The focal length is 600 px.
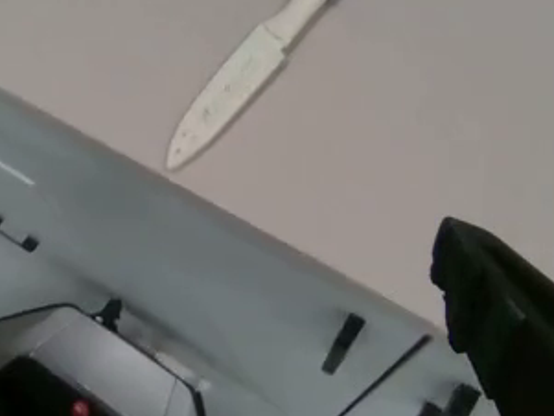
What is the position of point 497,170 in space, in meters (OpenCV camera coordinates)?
(0.116, -0.019, 0.354)

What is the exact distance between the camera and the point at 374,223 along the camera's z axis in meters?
0.343

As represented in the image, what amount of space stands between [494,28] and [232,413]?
0.812m

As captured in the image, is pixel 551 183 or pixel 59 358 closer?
pixel 551 183

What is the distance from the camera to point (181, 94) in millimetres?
370

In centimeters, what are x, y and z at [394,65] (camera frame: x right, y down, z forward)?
(6.6, -8.2, 37.6)

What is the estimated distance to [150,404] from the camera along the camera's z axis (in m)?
0.915

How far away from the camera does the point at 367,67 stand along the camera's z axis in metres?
0.375

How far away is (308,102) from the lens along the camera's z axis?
0.368m

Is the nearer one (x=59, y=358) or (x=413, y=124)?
(x=413, y=124)

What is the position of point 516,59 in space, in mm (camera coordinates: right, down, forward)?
(132, -83, 377)

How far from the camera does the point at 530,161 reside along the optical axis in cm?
35.6

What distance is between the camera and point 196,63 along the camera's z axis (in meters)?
0.377

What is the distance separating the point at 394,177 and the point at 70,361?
0.758 meters

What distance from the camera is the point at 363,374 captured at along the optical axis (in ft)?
1.680

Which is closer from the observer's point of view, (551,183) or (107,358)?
(551,183)

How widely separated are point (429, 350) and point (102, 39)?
0.928ft

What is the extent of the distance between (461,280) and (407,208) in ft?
0.760

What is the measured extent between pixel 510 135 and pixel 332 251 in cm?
11.7

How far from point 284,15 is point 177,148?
102 mm

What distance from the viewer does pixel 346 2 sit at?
0.391m
